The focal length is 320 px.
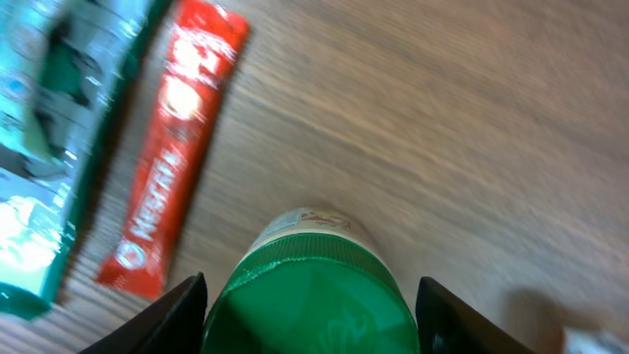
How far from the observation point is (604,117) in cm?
16.4

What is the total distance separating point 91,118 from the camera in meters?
0.16

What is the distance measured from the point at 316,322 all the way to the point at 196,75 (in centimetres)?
12.9

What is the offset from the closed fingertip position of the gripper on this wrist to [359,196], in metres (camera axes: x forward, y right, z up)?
(0.075, 0.026, 0.024)

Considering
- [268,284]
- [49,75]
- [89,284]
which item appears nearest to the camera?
[268,284]

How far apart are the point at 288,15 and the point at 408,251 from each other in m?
0.14

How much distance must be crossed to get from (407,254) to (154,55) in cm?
17.1

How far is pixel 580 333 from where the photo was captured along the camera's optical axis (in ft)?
0.56

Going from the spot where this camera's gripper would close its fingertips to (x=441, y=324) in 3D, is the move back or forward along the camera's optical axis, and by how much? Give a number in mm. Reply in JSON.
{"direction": "back", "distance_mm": 19}

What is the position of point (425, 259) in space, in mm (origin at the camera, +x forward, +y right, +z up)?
(172, 61, -45)

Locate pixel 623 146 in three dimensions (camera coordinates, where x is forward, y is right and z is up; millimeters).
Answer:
(165, 163, 16)

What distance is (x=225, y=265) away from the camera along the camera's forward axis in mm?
174

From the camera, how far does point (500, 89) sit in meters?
0.17

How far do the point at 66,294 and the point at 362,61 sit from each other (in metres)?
0.21

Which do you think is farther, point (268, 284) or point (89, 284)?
point (89, 284)

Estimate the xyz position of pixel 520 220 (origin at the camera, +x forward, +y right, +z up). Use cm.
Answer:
(16.9, 11.2, -2.4)

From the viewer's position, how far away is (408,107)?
16.6cm

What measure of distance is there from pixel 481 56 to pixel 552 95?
0.04 meters

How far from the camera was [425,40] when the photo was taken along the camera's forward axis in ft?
0.54

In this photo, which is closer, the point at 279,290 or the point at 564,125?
the point at 279,290

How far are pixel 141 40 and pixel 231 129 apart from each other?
0.205ft

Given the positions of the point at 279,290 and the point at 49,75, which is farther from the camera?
the point at 49,75

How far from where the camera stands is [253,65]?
166 mm

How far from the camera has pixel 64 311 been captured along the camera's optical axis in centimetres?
17.9

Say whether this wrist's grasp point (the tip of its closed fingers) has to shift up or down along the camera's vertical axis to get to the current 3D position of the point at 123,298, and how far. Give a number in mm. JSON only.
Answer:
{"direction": "down", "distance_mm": 34}

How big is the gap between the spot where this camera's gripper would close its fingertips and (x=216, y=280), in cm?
9.8

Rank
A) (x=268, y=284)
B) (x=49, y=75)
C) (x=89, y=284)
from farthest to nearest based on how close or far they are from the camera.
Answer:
(x=89, y=284)
(x=49, y=75)
(x=268, y=284)
